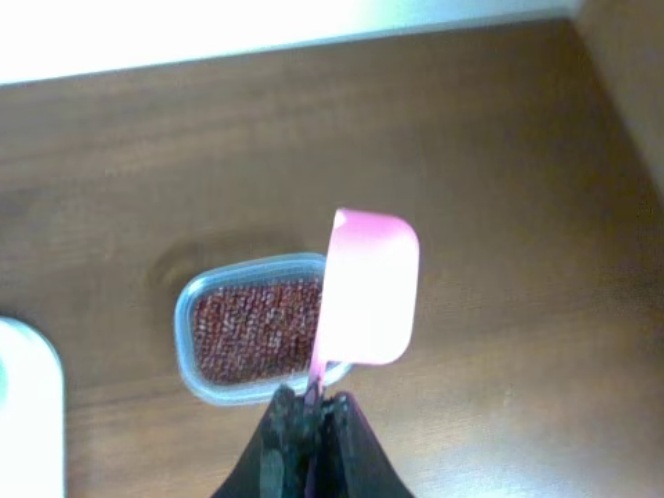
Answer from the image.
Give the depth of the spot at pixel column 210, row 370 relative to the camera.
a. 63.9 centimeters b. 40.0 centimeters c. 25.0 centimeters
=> b
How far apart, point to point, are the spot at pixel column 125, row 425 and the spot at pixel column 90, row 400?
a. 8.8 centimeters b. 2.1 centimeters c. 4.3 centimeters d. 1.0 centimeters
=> c
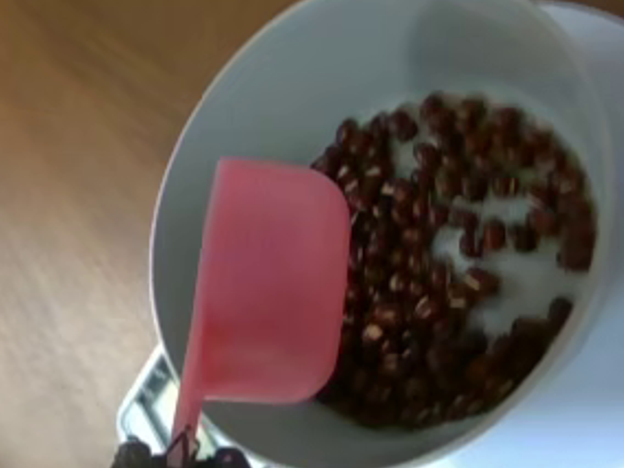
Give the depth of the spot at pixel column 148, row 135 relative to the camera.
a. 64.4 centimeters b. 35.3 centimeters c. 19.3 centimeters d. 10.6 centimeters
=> b
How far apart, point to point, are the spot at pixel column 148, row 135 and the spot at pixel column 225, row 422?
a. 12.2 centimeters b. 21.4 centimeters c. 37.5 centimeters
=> b
